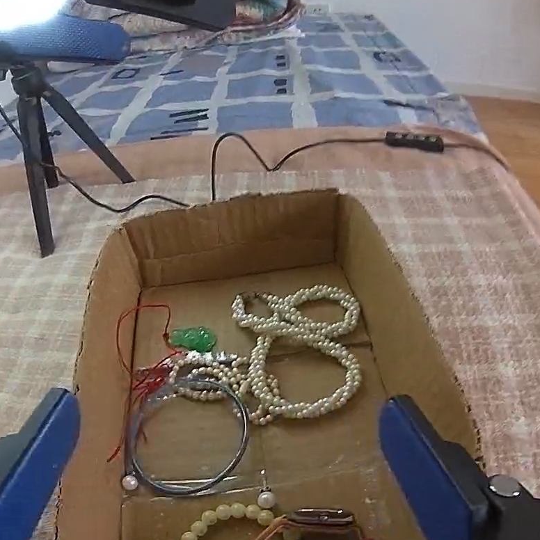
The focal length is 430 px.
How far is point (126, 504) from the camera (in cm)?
20.1
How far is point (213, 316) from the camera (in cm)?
29.2
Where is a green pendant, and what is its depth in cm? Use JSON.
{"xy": [200, 339], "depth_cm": 27.2}
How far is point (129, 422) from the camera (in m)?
0.24
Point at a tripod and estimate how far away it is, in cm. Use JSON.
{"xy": [33, 91], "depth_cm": 35.2}
